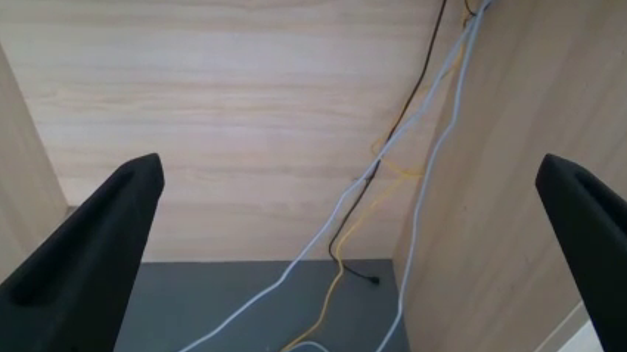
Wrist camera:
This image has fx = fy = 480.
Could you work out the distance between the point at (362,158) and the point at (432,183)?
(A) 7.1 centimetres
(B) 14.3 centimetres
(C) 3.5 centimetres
B

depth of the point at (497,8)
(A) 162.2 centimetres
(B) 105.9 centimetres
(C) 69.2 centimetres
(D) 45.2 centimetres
C

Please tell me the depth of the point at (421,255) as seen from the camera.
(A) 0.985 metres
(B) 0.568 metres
A

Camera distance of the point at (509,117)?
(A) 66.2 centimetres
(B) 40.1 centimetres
A

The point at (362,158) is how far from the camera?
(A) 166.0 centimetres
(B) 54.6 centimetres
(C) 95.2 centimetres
C

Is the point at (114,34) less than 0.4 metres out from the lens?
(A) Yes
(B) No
B

